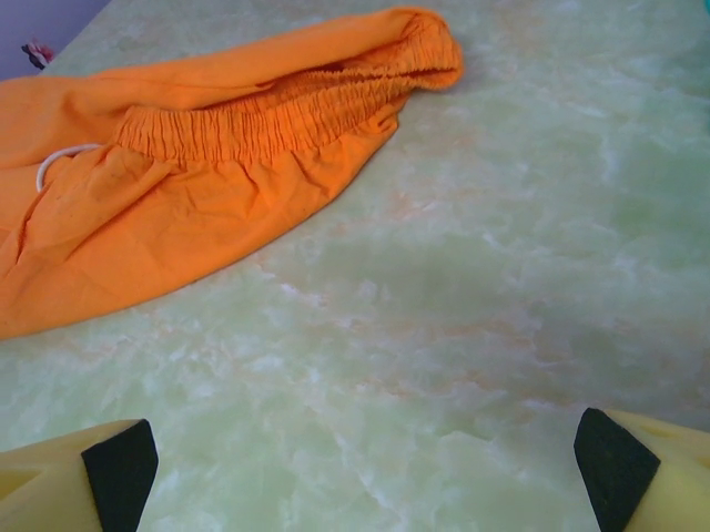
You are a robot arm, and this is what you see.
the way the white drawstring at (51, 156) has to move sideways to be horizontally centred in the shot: right.
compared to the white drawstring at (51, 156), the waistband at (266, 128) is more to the right in this shot.
